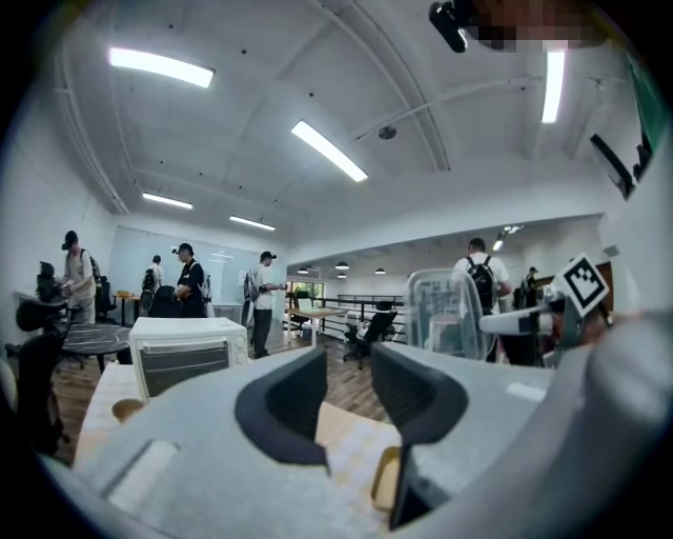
Input: depth check: the spot at [245, 199] beyond the raised lid near [447, 313]? (yes/no)
Output: yes
Input: How far into the scene is the spot at [344, 231], counting from the camera? (Unit: m) Round it. Just the number.
Output: 3.9
Input: Which is at less depth: the spot at [325, 199] or the spot at [218, 335]?
Output: spot at [218, 335]
Input: Distance of the raised lid near [447, 313] relative to the spot at [324, 216]? (Unit: m) Round it. Just the number.
Output: 4.6
Input: Compute the depth of the spot at [324, 216] in camera coordinates. (Unit: m) Round it. Just the number.
Output: 4.5
Input: Relative to the camera, is the spot at [274, 235] farther off than the spot at [310, 312]? (yes/no)
Output: yes
Input: Between the spot at [344, 231] and the spot at [274, 235], how far is it? (Unit: m) Round it. Just the number.
Output: 2.8
Input: how far between the spot at [310, 312] and the spot at [325, 199]
(Unit: m) Round it. Just the number.
Output: 3.0
